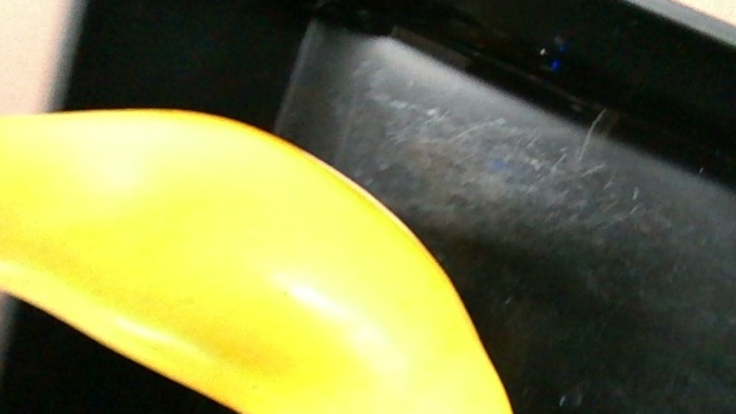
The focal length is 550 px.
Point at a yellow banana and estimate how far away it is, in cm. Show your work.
Position in the image: (193, 240)
Edge pixels: (210, 396), (381, 207)
Apparent span = sqrt((381 - 210)^2 + (396 - 207)^2) = 255 px
Actual span: about 4.1 cm
Distance from the camera = focal length * actual span / apparent span = 550 * 4.1 / 255 = 8.8 cm
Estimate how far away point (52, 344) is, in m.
0.154
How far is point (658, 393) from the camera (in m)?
0.223
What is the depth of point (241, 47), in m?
0.181
